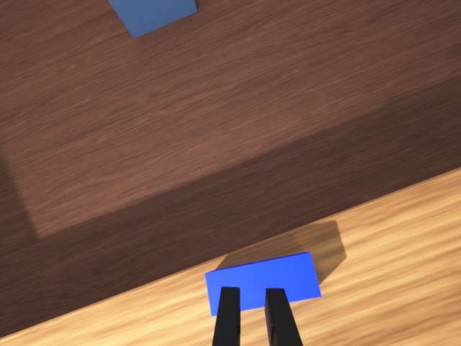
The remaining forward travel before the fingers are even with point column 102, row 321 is 12cm.
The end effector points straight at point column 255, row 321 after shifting 1cm right and 10cm down.
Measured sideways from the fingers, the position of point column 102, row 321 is 14cm left.
